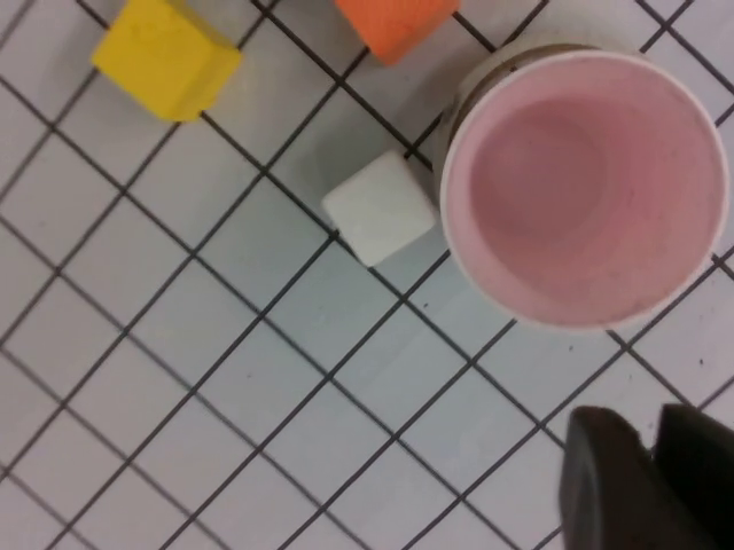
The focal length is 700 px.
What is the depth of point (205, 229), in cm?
30.3
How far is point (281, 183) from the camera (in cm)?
29.5
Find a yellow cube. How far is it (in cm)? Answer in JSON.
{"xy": [168, 55], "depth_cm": 25.7}
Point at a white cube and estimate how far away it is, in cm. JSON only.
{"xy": [379, 206], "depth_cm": 26.3}
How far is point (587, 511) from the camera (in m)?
0.10
